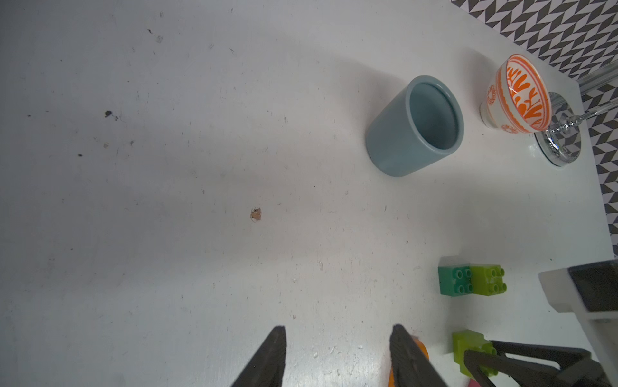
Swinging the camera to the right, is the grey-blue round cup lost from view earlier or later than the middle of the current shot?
Later.

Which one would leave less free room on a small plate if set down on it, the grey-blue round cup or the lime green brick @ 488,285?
The grey-blue round cup.

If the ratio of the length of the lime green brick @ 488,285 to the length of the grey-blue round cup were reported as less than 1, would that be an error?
No.

